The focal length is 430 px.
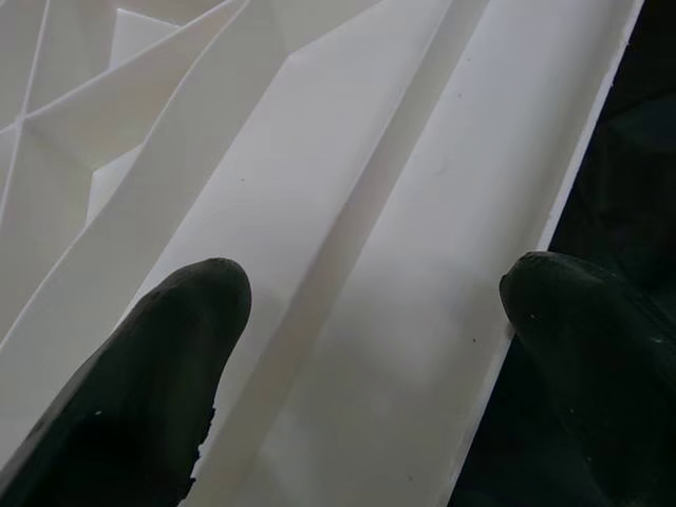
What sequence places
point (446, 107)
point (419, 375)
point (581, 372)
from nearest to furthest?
point (581, 372) → point (419, 375) → point (446, 107)

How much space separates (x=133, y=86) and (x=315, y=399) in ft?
0.428

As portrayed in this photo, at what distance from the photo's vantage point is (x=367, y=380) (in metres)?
0.126

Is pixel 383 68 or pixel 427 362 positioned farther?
pixel 383 68

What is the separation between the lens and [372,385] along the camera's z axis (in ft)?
0.409

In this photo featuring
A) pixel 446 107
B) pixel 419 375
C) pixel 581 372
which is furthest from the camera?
pixel 446 107

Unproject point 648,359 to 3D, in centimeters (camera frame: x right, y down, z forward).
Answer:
(4.4, 1.6, 6.1)

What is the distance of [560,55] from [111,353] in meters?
0.167

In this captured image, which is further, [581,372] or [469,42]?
[469,42]

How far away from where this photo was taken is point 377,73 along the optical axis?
0.167 meters

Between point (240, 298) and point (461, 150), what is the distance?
0.326 feet

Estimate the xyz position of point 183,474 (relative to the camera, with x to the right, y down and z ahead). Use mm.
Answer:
(-25, 36, 68)

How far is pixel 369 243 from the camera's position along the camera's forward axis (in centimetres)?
15.4

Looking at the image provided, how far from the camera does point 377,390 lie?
12.4cm

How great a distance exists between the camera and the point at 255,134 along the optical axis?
172mm

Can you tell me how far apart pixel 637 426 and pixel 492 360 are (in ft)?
0.136

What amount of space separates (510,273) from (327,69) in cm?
12.1

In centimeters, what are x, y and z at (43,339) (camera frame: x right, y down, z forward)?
(-8.9, 2.6, 12.8)

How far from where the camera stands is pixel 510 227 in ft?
0.427

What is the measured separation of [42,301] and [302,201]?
90 millimetres

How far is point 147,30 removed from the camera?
0.627 ft

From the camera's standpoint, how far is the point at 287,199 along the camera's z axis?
164mm

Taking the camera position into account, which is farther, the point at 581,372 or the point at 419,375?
the point at 419,375
